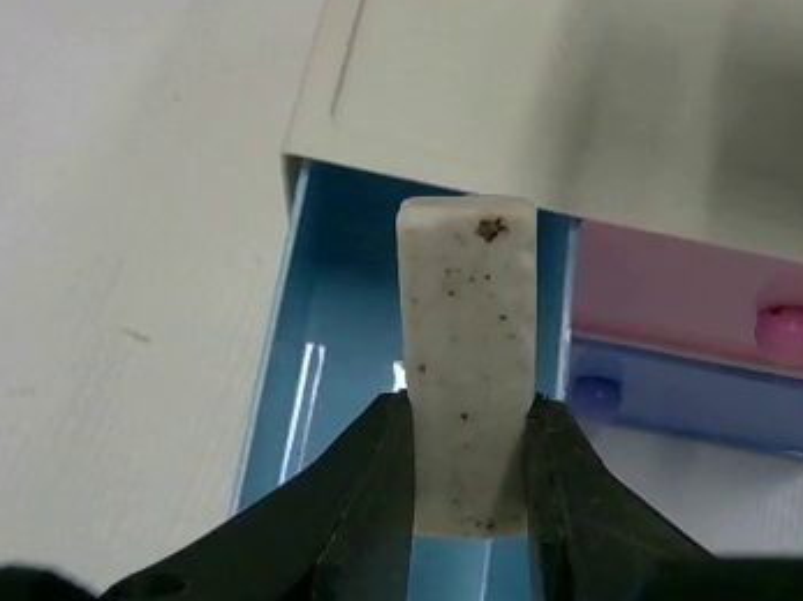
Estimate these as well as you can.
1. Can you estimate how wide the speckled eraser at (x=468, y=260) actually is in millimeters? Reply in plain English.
The speckled eraser at (x=468, y=260): about 19 mm.
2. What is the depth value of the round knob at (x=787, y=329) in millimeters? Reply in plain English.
The depth is 271 mm.
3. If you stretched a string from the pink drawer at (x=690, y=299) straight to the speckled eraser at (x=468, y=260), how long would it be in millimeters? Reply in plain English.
They're about 151 mm apart.
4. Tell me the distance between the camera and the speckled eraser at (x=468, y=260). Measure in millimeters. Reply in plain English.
Estimated at 132 mm.
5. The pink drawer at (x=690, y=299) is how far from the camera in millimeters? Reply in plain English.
I'd say 271 mm.
